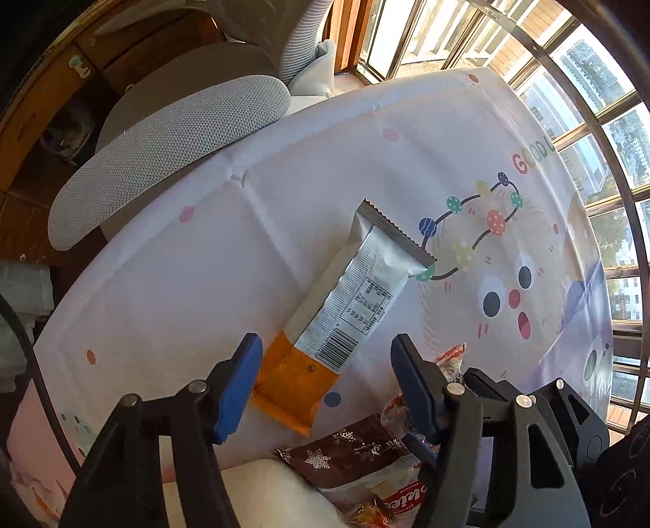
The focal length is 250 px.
Along the camera's viewing axis, the point at (180, 272) is 14 centimeters out.
The estimated depth of the point at (405, 299) from the camera is 15 centimeters.
The point at (230, 324) is at a depth of 14 centimeters.
The distance from the camera to the point at (122, 282) is 14 centimeters.
The point at (508, 216) sits 16 centimeters from the camera.
